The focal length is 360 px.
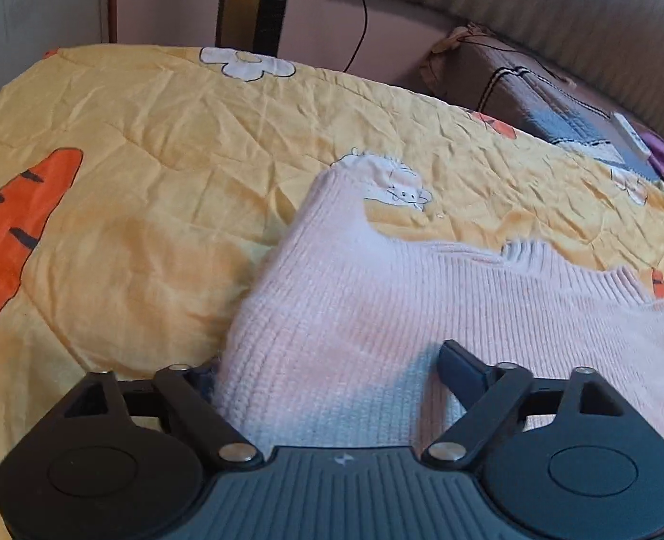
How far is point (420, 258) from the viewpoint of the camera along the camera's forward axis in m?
0.178

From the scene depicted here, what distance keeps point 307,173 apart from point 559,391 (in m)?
0.190

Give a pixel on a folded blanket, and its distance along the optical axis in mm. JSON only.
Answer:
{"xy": [538, 97], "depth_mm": 588}

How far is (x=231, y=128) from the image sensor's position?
23.6 cm

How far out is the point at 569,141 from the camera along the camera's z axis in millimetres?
494

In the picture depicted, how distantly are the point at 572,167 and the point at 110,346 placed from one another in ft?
1.600

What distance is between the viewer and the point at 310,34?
34.02 inches

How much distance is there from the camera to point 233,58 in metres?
0.307

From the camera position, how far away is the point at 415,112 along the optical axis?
12.47 inches

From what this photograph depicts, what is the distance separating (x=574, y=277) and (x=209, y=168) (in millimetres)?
250

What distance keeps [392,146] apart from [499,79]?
588 mm

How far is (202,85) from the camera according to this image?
0.265 metres

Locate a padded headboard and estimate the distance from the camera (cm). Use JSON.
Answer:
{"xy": [562, 6], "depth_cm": 70.2}

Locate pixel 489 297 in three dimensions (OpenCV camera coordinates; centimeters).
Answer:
(8.0, 1.4, 17.1)

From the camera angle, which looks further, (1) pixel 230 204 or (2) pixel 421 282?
(1) pixel 230 204

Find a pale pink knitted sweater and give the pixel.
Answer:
(395, 307)

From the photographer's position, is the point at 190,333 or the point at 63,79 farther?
the point at 63,79

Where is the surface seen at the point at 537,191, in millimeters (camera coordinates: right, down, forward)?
(192, -73, 290)

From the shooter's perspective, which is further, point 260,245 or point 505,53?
point 505,53

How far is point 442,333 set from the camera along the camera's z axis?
0.151 metres
